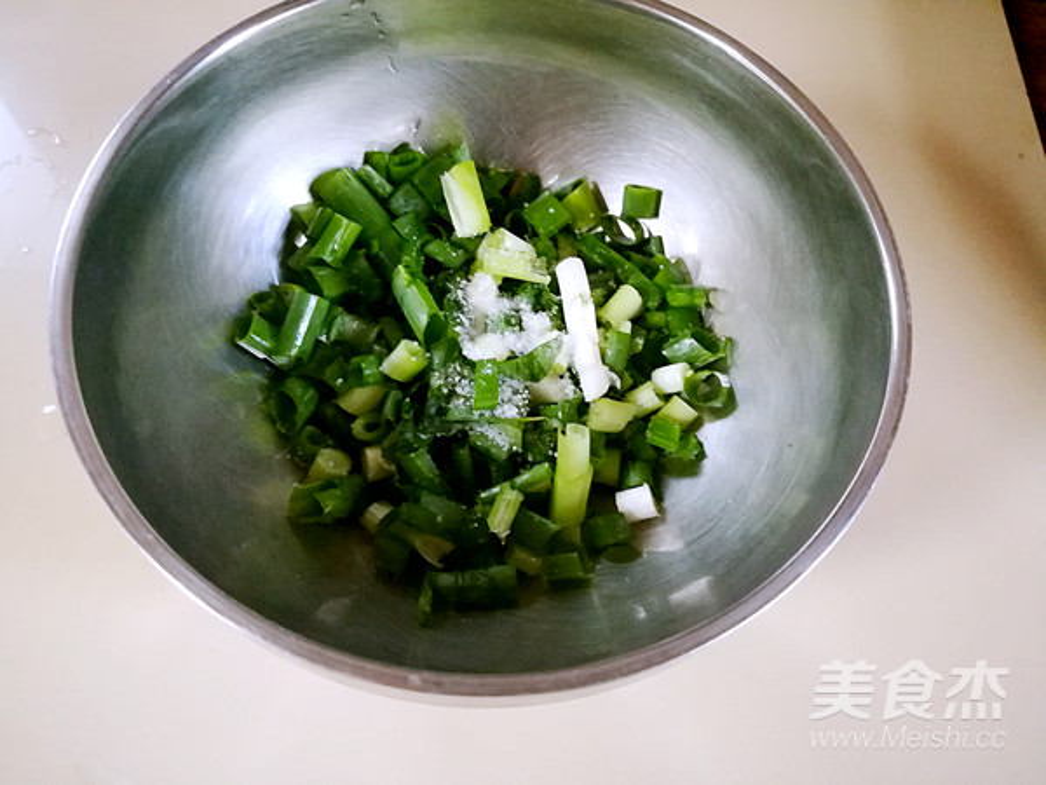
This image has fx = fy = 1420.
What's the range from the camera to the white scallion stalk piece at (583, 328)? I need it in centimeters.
36.0 centimetres or so.
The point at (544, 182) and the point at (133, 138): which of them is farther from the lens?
The point at (544, 182), I'd say.
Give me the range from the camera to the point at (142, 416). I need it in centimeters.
Close to 32.4 centimetres.
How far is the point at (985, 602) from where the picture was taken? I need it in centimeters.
The point at (985, 602) sits about 36.3 centimetres away.
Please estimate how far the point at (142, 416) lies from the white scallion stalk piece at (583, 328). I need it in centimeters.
approx 11.0 centimetres
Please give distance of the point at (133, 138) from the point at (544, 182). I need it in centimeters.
My estimate is 12.1 centimetres.
